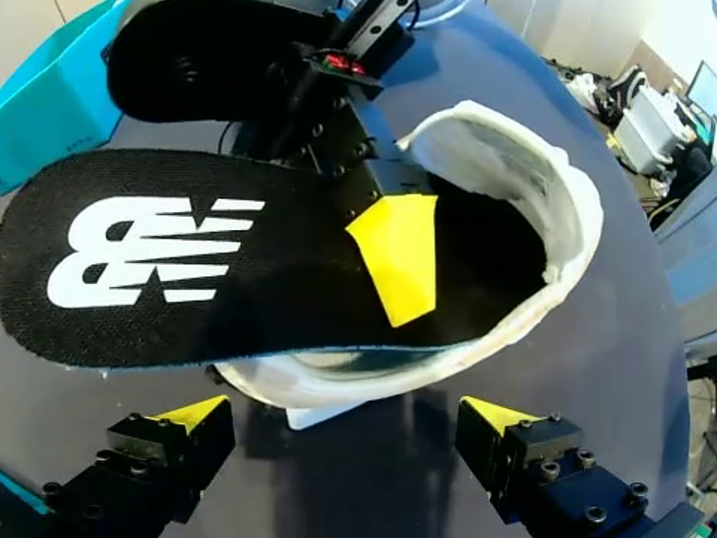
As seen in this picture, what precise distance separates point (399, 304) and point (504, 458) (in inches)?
2.19

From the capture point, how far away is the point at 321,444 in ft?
0.56

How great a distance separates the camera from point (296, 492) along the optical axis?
0.16m

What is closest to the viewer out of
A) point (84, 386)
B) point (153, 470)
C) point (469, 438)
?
point (153, 470)

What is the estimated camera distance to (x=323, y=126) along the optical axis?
10.8 cm

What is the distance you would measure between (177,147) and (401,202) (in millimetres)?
282

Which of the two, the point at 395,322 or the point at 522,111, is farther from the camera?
the point at 522,111

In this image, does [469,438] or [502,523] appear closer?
[469,438]

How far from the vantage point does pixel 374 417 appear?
0.18m

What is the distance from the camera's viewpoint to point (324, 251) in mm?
93

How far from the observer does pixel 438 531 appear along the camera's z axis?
0.487ft

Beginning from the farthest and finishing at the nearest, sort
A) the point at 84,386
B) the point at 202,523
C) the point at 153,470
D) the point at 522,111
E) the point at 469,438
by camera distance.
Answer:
the point at 522,111
the point at 84,386
the point at 202,523
the point at 469,438
the point at 153,470

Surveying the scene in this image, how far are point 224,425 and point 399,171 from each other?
107 mm

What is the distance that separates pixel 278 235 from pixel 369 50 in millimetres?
79

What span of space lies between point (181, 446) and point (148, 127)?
14.25 inches

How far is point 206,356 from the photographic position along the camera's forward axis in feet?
0.21

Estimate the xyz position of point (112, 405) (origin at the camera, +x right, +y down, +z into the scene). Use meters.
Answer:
(-0.185, 0.101, 0.168)

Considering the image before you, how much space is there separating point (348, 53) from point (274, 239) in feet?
0.26

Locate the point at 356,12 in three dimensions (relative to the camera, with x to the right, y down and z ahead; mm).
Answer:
(0, -92, 85)

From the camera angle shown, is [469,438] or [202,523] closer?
[469,438]

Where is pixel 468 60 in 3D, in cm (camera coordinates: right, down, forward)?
(15.4, -28.9, 34.9)

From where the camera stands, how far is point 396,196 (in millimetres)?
90

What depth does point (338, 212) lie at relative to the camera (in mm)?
102
